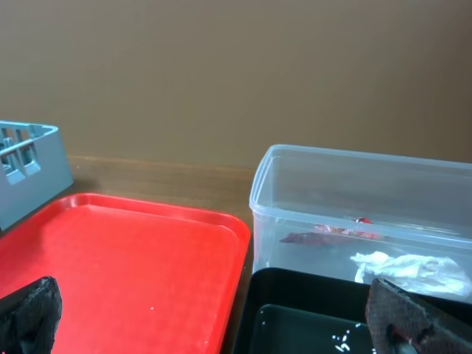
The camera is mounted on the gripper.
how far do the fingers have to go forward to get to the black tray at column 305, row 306 About 156 millimetres.
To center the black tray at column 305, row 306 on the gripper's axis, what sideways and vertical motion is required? It's 88 millimetres right and 171 millimetres down in the gripper's frame.
